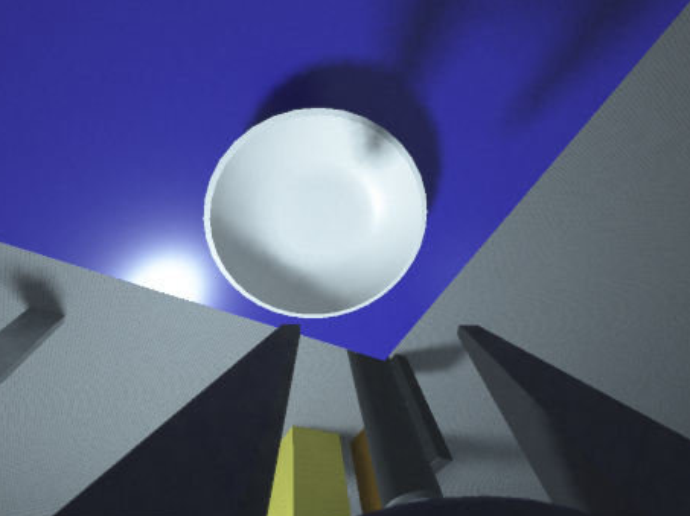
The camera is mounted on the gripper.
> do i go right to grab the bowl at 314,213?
no
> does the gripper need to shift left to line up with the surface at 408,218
no
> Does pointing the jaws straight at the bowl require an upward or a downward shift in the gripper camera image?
up
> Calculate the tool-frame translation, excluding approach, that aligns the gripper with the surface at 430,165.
right 0.041 m; up 0.065 m
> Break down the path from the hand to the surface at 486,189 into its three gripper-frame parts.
right 0.083 m; up 0.049 m; forward 0.096 m
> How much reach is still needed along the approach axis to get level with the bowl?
approx. 0.077 m
